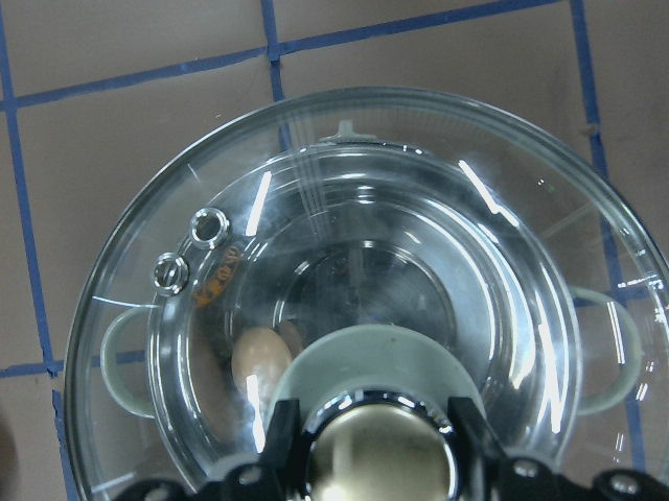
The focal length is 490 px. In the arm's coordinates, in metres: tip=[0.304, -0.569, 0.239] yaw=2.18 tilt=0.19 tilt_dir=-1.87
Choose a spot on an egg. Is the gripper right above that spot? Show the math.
Egg: pixel (261, 355)
Where the gripper would land: (372, 425)
Error right in the image ≈ -0.069 m
Error up in the image ≈ 0.002 m
Image right, in the arm's axes = (cos(yaw), sin(yaw)) = (cos(2.18), sin(2.18)) = (-0.572, 0.820)
Image up, in the arm's axes = (-sin(yaw), cos(yaw)) = (-0.820, -0.572)
Move = error right · image right + error up · image up = -0.069 · (-0.572, 0.820) + 0.002 · (-0.820, -0.572) = (0.038, -0.058) m
Goal = tip + move = (0.304, -0.569) + (0.038, -0.058) = (0.342, -0.627) m
Length of the move = √(0.038² + (-0.058)²) = 0.069 m
Lined up (within 0.02 m)? 0.069 ≥ 0.02, so no
